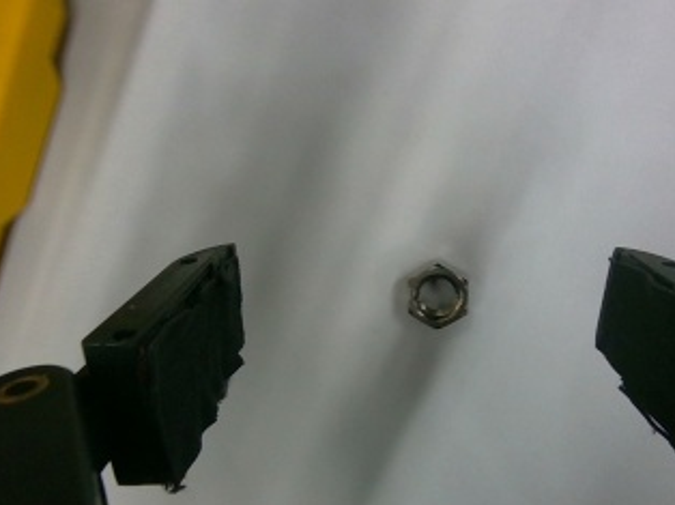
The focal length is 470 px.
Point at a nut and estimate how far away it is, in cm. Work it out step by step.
Pixel: (437, 312)
Endpoints: (438, 263), (438, 327)
Apparent size = 327 - 263 = 64 px
Physical size ~ 2.3 cm
Depth = focal length * physical size / apparent size = 470 * 2.3 / 64 = 16.9 cm
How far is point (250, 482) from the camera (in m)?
0.185
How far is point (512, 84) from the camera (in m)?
0.159
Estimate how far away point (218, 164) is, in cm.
17.3
